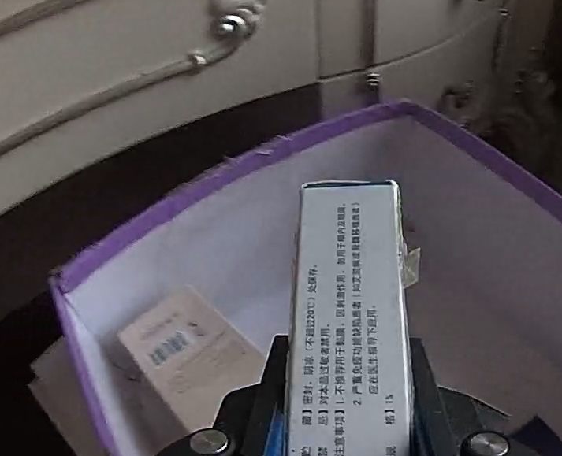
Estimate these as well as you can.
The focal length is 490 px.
what is distance of the slim carton at 348,309 to the camera
In cm, please.
10.2
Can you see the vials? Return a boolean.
False
